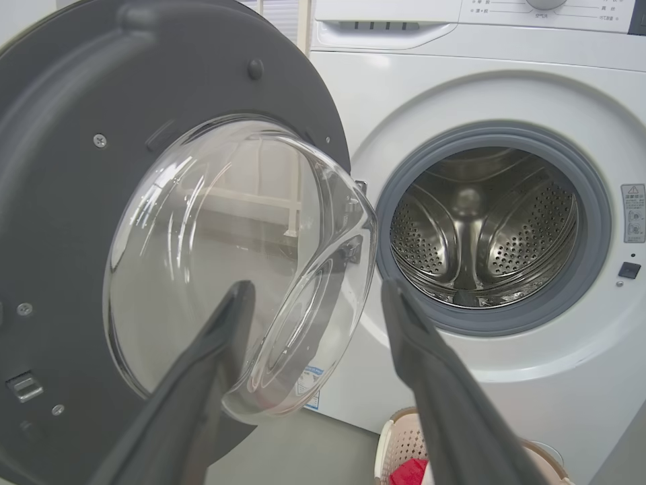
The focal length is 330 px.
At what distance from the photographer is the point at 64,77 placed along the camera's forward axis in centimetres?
16.3

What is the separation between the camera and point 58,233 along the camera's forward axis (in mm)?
174

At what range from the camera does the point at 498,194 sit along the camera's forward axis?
762mm

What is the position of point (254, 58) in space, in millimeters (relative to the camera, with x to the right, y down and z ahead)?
(-55, -151, 259)

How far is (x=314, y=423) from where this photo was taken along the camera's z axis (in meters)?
0.699

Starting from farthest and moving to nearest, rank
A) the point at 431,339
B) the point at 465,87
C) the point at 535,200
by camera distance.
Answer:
1. the point at 535,200
2. the point at 465,87
3. the point at 431,339

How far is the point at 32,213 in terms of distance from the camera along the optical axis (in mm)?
161

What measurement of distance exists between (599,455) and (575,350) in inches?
7.54

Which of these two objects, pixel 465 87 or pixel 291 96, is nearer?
pixel 291 96

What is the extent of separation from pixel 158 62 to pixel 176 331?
7.20 inches

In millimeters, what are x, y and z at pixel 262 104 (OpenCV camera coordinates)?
(-53, -121, 281)

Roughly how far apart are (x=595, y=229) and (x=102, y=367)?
0.575 meters

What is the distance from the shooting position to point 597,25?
36.6 cm

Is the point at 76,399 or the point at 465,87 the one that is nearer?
the point at 76,399

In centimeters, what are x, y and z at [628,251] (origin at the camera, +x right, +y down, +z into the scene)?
(41.8, 1.3, 43.4)

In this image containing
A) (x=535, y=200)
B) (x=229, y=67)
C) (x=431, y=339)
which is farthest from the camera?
(x=535, y=200)

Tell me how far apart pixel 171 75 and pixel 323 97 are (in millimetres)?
193

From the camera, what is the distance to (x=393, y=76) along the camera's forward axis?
0.443m

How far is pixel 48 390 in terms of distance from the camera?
18.5 centimetres

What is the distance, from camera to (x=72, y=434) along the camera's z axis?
0.202m

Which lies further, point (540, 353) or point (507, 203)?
point (507, 203)

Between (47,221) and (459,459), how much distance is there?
210mm

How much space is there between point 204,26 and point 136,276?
0.580 ft
